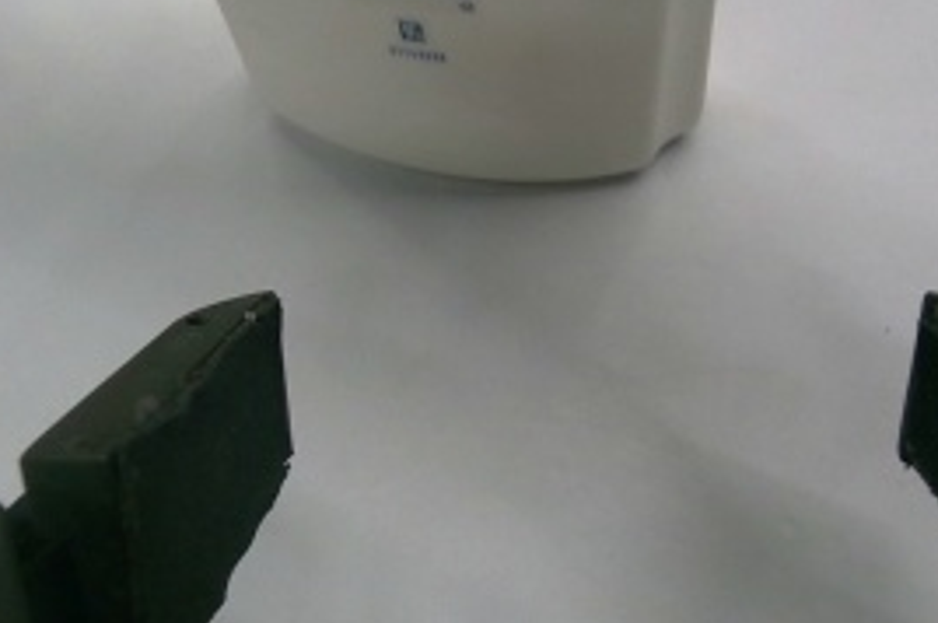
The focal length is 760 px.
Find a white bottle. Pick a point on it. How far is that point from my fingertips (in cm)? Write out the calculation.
Where the fingertips would meet: pixel (587, 330), depth ~ 11.2 cm
White bottle: pixel (470, 5), depth ~ 12.1 cm
Ahead = object depth - fingertip depth = 12.1 - 11.2 = 0.9 cm
Right of the fingertips ~ -1.8 cm
Down from the fingertips ~ -5.1 cm
Straight-line distance = sqrt(ahead**2 + right**2 + down**2) = sqrt(0.9**2 + (-1.8)**2 + (-5.1)**2) = 5.5 cm
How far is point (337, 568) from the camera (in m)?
0.128
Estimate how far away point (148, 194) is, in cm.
16.5
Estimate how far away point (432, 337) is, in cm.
14.7
